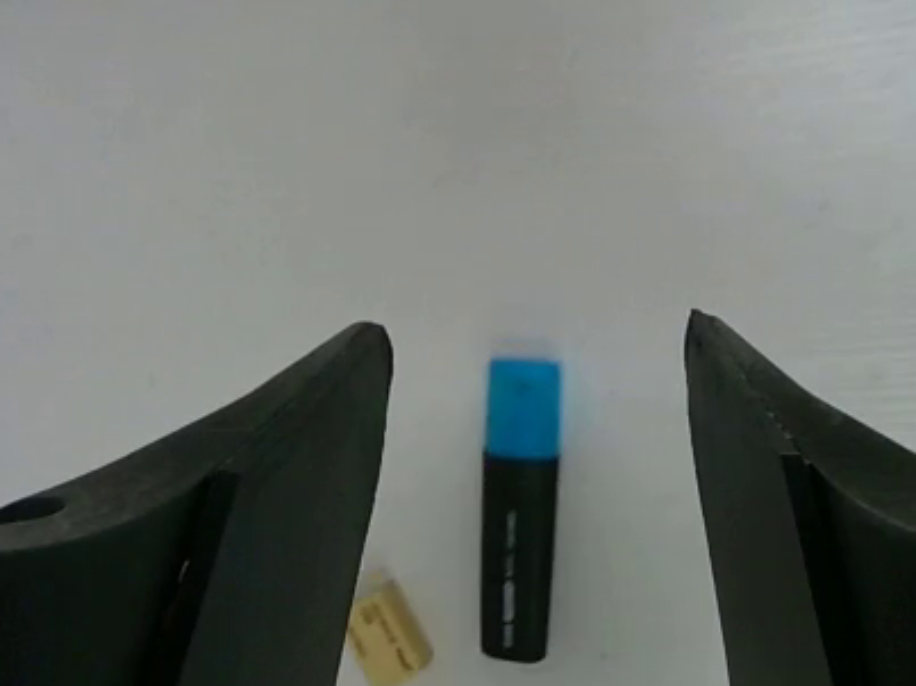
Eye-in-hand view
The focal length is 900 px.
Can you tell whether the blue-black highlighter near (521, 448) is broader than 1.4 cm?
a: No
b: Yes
b
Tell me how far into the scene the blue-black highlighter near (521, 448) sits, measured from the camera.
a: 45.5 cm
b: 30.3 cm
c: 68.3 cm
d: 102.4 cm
b
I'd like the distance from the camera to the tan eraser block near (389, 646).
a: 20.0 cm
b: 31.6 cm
b
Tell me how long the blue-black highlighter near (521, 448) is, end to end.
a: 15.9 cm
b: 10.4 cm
b
